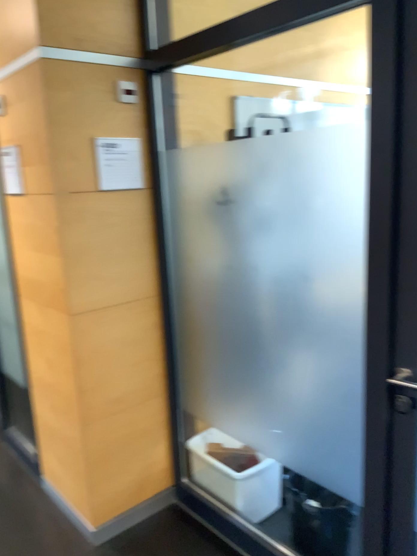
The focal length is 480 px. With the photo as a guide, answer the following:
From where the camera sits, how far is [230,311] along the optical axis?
2000 mm

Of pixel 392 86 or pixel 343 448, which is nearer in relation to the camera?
pixel 392 86

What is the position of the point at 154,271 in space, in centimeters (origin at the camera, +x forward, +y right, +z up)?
(223, -25, 3)

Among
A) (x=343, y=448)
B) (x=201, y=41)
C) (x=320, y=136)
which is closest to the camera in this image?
(x=320, y=136)

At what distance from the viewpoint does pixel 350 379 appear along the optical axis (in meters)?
1.57

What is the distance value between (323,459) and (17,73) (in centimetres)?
199

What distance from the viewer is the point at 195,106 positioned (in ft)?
7.31

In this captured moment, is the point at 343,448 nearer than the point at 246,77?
Yes

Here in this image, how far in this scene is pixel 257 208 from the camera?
1768mm

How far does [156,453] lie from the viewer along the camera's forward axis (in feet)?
7.80

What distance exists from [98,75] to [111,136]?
0.78 feet

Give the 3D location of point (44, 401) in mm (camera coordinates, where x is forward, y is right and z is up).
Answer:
(2481, -842, -634)

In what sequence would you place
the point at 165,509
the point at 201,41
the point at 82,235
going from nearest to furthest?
the point at 201,41
the point at 82,235
the point at 165,509

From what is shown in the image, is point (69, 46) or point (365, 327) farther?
point (69, 46)

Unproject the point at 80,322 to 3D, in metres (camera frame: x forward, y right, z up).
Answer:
(2.04, -0.54, -0.19)

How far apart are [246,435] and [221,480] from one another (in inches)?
16.3

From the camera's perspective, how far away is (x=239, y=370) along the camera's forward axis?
79.4 inches

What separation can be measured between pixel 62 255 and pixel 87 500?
3.78 ft

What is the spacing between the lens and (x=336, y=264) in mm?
1541

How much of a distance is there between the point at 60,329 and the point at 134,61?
1213 mm

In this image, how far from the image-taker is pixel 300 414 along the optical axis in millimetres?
1781

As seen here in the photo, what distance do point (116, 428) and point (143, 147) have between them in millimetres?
1265

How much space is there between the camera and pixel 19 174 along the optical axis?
2.26 metres
